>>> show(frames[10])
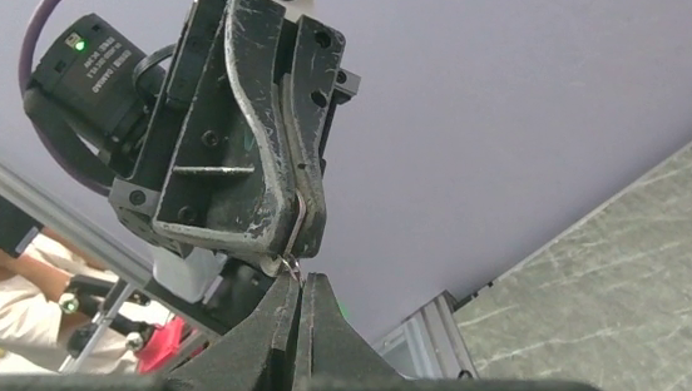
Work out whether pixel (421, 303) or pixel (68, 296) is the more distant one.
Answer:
pixel (68, 296)
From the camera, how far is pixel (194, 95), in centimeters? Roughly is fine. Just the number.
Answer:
21
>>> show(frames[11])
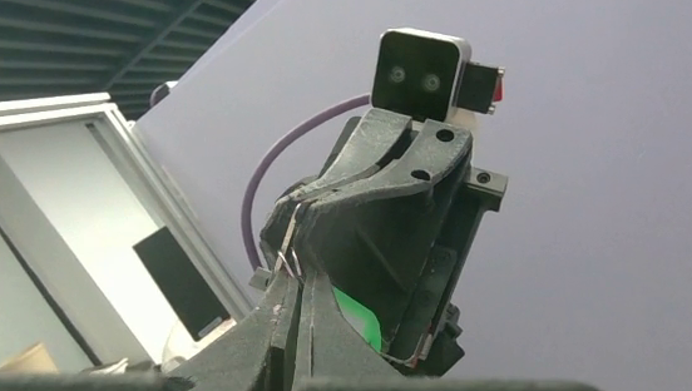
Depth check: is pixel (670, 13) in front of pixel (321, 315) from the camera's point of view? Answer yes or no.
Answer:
No
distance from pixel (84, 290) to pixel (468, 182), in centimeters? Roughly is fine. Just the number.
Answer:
331
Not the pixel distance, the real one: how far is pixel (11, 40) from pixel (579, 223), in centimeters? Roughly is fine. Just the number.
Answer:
303
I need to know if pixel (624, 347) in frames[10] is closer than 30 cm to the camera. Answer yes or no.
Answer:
No
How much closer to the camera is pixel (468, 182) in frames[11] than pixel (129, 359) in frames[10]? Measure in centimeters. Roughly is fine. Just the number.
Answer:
124
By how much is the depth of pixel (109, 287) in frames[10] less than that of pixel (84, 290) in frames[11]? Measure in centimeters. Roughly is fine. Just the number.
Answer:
175
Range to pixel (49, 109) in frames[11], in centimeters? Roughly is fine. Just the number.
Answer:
68
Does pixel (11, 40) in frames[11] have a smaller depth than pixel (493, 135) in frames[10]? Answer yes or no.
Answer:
No
